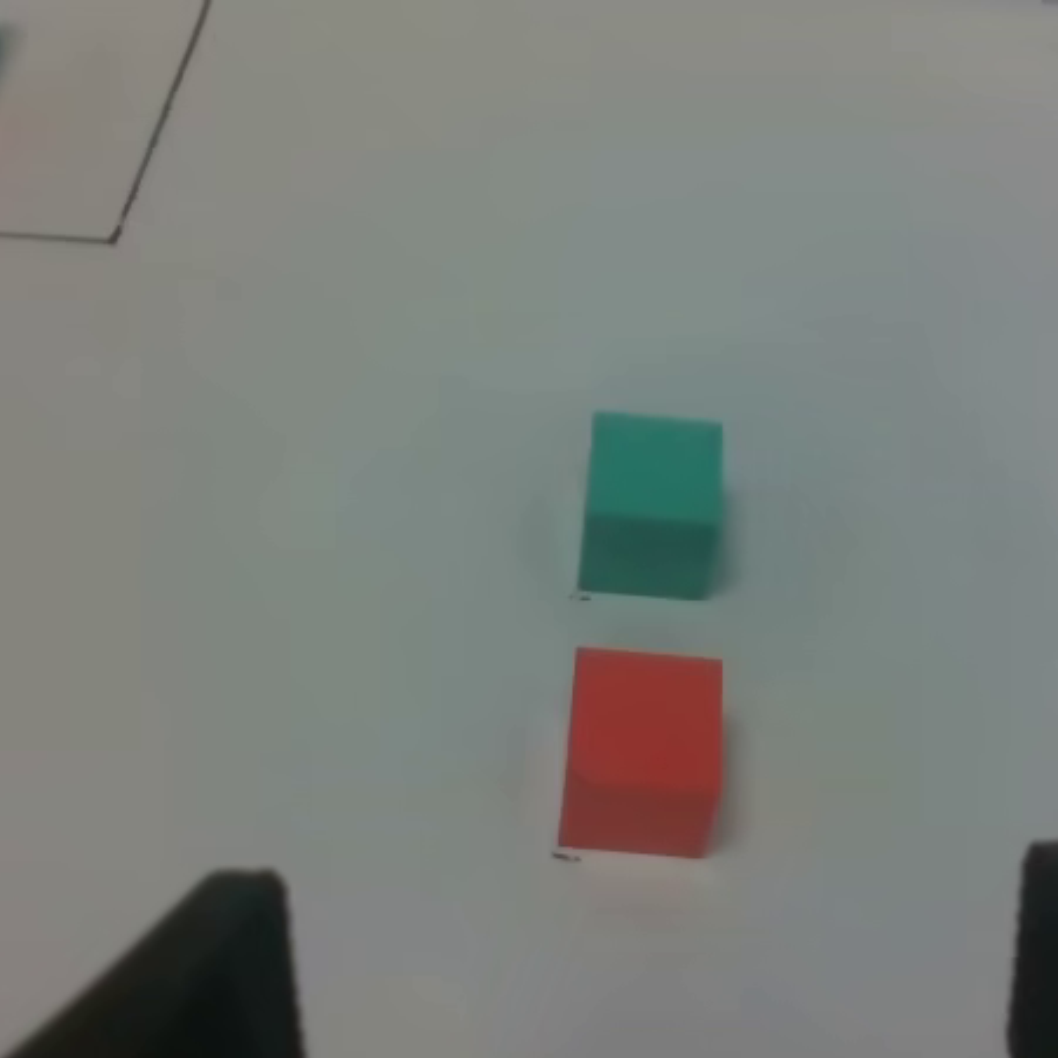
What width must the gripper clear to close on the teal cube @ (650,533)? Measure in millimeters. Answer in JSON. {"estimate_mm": 39}
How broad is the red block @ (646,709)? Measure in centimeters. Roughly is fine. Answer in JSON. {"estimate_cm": 4}
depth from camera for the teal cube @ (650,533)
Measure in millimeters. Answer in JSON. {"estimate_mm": 417}
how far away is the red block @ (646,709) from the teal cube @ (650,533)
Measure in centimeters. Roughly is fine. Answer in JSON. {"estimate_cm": 7}
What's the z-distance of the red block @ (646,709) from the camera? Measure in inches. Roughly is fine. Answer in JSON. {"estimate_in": 15}
